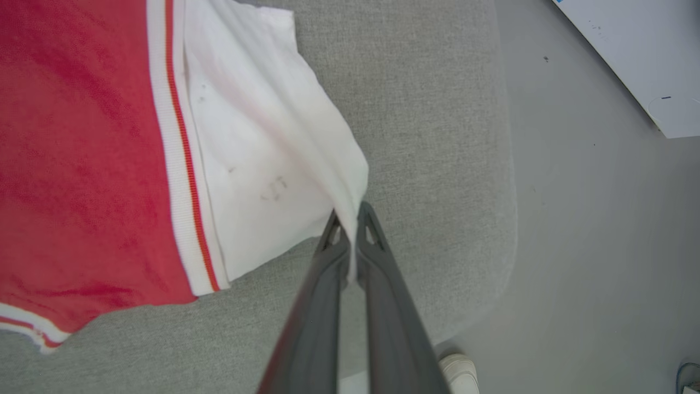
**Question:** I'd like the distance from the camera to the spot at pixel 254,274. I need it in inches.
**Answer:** ~5.8 in

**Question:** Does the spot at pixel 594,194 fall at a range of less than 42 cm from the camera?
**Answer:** no

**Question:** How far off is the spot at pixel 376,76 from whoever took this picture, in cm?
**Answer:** ~16.2 cm

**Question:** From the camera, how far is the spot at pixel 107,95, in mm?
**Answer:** ~118 mm

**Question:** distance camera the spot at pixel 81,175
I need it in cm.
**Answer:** ~11.9 cm

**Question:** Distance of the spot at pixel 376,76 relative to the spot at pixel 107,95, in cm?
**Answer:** ~13.8 cm

